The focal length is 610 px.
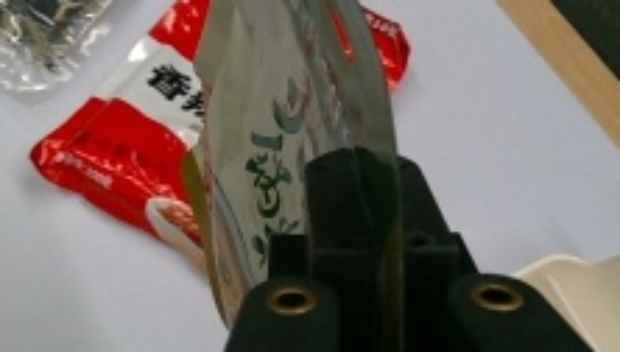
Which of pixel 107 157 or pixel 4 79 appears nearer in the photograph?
pixel 107 157

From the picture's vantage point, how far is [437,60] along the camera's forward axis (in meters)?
0.449

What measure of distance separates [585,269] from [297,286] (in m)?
0.296

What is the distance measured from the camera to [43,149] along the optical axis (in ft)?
1.080

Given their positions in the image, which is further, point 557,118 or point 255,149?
point 557,118

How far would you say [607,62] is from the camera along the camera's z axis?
1.500 m

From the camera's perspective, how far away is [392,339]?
7.6 cm

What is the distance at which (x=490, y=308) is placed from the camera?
6.9 cm

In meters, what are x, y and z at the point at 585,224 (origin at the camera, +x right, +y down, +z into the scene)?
(0.187, 0.033, 0.413)

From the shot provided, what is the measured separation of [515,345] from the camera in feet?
0.206

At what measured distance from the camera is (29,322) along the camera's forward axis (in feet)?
1.003

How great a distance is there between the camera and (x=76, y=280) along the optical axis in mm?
320

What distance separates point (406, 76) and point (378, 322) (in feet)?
1.222

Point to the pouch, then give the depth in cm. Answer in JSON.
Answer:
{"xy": [297, 85], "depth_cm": 11.6}

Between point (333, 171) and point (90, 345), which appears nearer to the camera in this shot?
point (333, 171)

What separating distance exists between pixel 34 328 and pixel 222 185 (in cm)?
19.0

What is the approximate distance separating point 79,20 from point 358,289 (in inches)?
13.85

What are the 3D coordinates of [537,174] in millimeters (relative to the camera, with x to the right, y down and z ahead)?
(158, -1, 423)
